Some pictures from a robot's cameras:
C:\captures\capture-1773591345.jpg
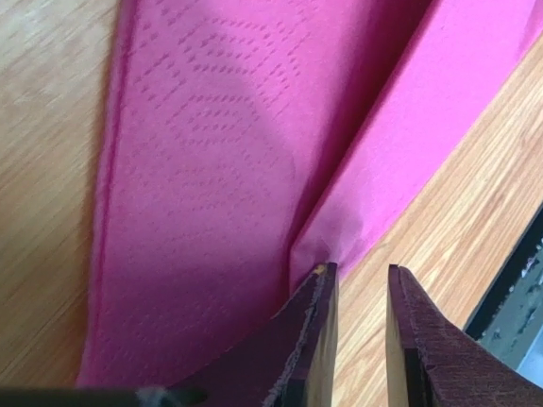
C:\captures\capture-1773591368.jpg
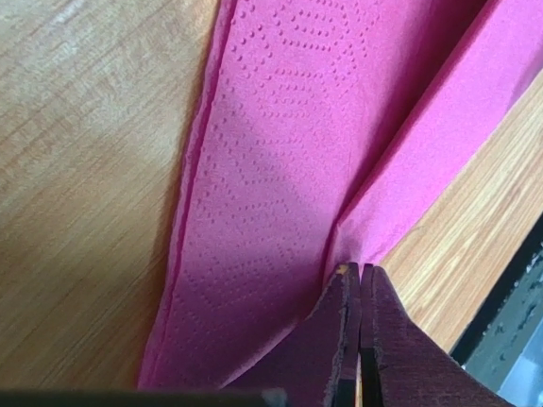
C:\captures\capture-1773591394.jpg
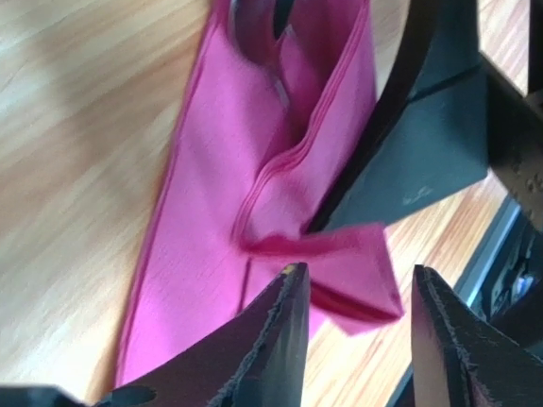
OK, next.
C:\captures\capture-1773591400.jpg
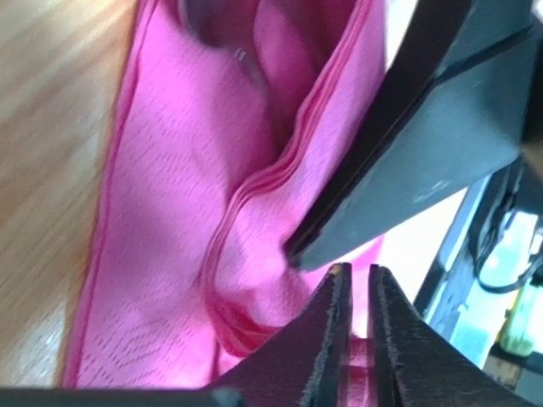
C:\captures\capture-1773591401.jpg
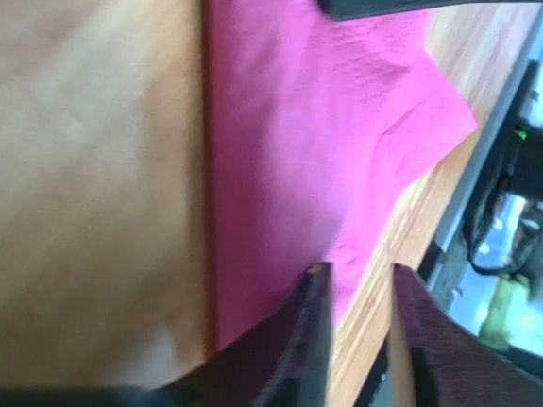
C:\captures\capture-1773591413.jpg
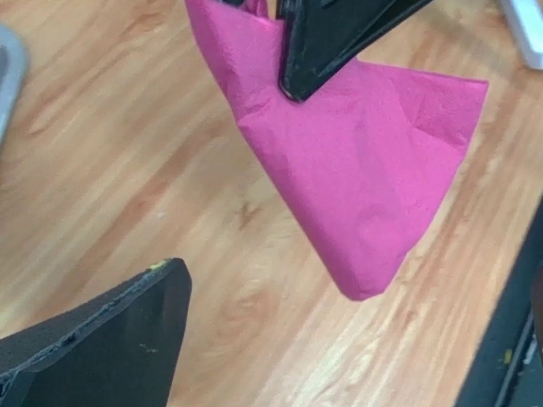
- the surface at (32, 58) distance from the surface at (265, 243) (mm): 218
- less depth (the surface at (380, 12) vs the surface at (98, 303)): surface at (98, 303)
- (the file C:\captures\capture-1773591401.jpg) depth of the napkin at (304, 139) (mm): 128
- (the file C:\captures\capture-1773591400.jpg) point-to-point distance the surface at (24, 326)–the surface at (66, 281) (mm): 10
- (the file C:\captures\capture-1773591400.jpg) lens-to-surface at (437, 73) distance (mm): 134
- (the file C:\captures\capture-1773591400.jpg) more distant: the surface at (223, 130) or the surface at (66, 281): surface at (223, 130)
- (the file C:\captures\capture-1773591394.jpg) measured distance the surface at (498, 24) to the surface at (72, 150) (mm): 305
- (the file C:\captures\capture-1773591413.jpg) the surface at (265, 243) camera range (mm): 454
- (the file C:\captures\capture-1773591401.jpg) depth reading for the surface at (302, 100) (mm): 123
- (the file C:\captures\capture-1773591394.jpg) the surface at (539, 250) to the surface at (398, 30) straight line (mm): 339
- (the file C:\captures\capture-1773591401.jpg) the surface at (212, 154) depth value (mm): 120
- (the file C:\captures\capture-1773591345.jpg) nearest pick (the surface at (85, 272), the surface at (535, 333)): surface at (85, 272)
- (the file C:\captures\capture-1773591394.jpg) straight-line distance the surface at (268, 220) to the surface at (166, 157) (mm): 52
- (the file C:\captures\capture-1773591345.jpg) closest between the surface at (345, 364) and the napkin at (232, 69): napkin at (232, 69)
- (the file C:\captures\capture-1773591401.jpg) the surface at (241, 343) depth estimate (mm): 96
